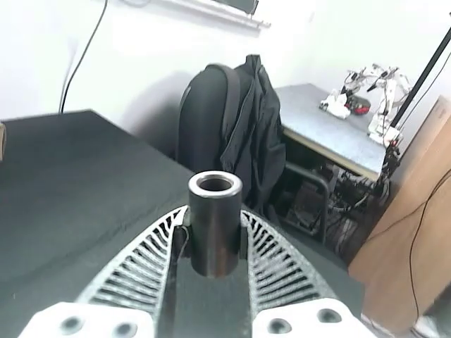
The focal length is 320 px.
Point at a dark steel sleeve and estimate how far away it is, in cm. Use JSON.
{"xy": [215, 236], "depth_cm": 11.7}
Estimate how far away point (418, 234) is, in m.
1.026
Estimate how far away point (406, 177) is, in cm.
100.5
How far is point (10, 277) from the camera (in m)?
0.305
